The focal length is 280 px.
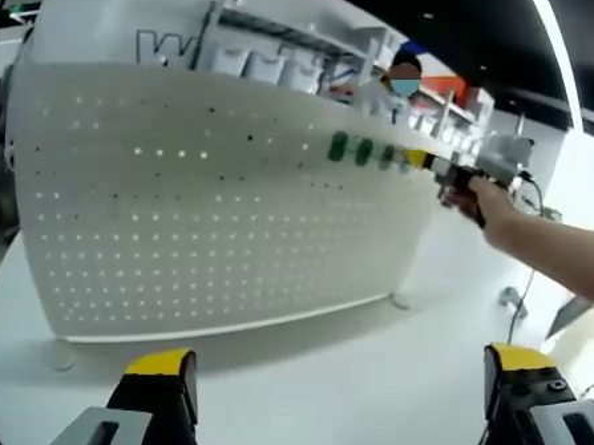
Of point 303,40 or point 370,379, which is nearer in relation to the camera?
point 370,379

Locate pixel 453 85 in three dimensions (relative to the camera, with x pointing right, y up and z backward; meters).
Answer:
(2.472, 2.252, -3.678)

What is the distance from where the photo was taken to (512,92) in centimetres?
337.4

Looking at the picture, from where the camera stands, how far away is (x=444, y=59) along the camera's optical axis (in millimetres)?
3276

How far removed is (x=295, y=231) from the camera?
41.3cm

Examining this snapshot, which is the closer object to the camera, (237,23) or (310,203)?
(310,203)

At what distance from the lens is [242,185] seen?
0.342 meters

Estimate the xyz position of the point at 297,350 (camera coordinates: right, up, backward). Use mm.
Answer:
(-5, -208, -431)

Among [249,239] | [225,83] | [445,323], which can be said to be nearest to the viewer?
[225,83]

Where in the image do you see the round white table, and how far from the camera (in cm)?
(306,425), 29.9 cm

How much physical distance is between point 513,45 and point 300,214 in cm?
367.9

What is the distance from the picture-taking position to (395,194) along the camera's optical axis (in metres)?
0.484

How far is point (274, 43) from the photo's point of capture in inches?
94.24

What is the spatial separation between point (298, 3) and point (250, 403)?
10.428ft

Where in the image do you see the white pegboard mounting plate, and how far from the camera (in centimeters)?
[199,213], 33.1 centimeters

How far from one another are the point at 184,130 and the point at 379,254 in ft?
1.374

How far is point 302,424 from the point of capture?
301 mm

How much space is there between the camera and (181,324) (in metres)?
0.388

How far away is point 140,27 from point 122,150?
8.438 feet
